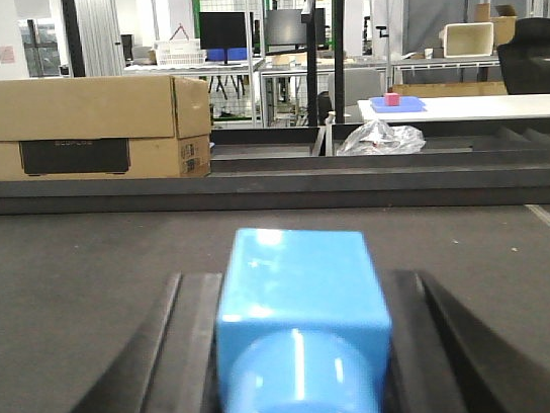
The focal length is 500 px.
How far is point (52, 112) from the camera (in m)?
1.065
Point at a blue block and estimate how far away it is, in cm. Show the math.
Position in the image: (303, 325)
Edge pixels: (216, 330), (390, 330)
Size in pixels = 390 - 216 = 174 px
True size: about 2.8 cm
Depth = focal length * true size / size in pixels = 500 * 2.8 / 174 = 8.0 cm
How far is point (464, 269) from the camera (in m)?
0.783
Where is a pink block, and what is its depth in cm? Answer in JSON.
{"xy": [391, 98], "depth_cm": 232.0}
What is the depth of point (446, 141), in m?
1.901
